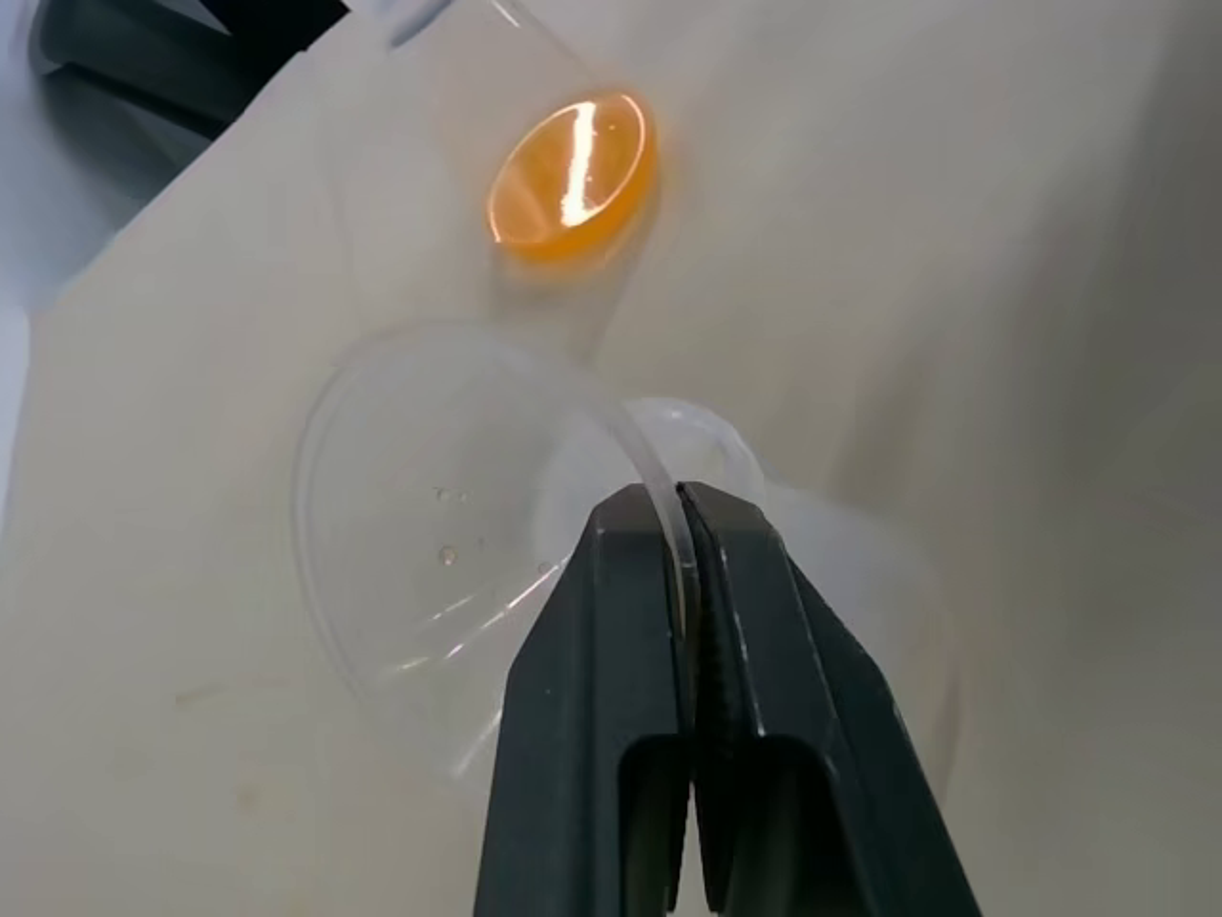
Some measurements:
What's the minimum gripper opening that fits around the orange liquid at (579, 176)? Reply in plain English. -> The orange liquid at (579, 176) measures 8.1 cm across.
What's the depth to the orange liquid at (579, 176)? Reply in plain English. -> Looking through the camera, the orange liquid at (579, 176) is about 31.6 cm away.
